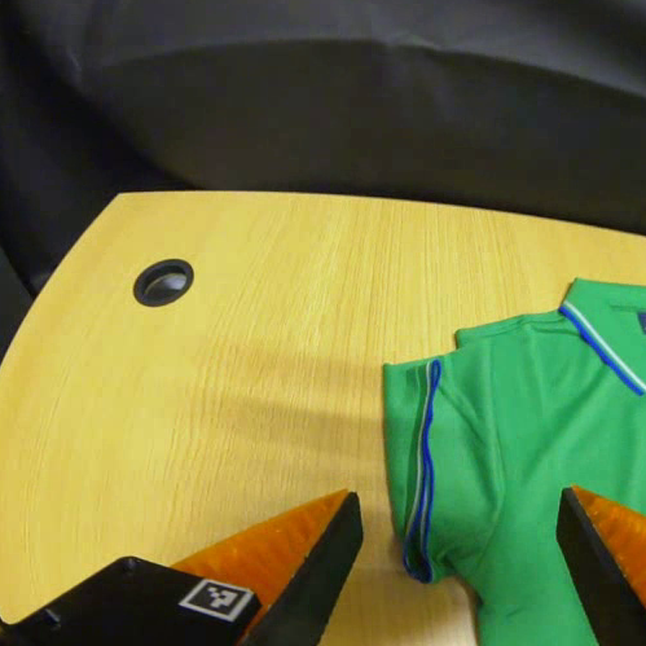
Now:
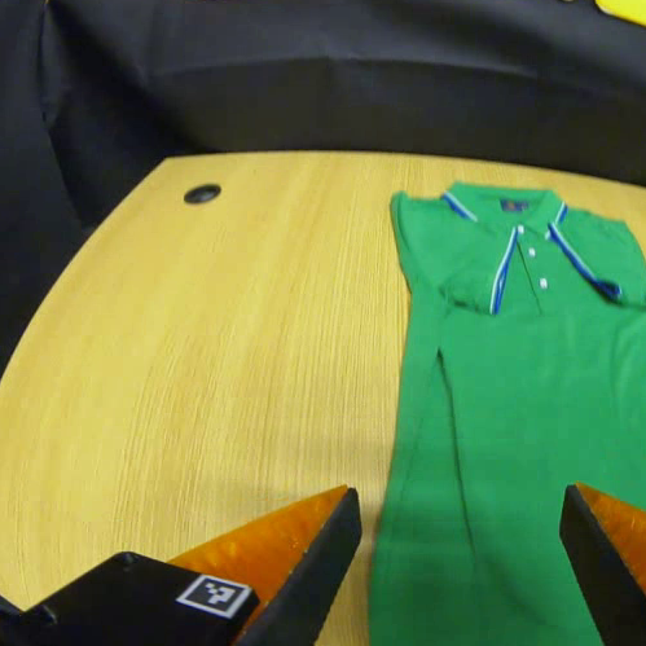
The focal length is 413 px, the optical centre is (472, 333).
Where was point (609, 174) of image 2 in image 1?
out of view
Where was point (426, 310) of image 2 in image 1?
hidden
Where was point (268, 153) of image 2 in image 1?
[272, 192]
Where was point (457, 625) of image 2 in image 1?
out of view
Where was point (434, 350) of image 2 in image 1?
hidden
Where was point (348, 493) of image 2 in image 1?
on the gripper
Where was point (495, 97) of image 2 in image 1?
[625, 136]
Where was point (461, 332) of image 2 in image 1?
hidden
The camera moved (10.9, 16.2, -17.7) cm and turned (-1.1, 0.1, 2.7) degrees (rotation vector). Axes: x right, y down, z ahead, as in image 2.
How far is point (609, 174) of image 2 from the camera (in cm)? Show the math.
In image 1: out of view, so can't triangulate
Depth ≈ 66.1 cm
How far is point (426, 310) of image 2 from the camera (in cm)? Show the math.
In image 1: hidden, so can't triangulate
Depth ≈ 35.6 cm
